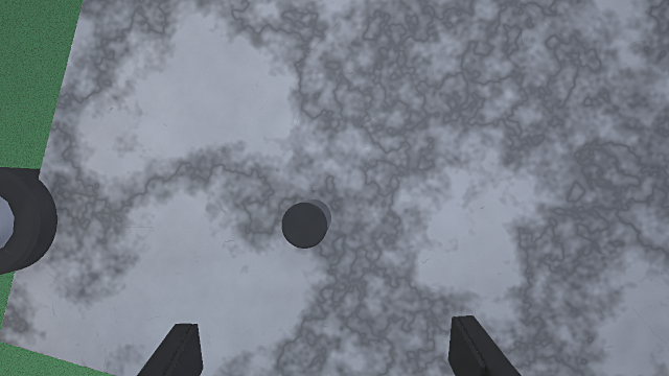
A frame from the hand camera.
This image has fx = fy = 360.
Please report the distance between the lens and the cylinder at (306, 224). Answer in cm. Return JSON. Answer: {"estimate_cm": 24.0}
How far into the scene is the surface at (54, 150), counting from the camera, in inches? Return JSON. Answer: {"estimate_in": 12.0}
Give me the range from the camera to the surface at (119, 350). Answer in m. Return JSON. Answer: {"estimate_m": 0.304}
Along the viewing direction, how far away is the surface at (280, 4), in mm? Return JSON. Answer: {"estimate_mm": 295}
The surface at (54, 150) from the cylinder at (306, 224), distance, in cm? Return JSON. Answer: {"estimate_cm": 23.7}
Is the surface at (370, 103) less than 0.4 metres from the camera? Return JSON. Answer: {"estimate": true}
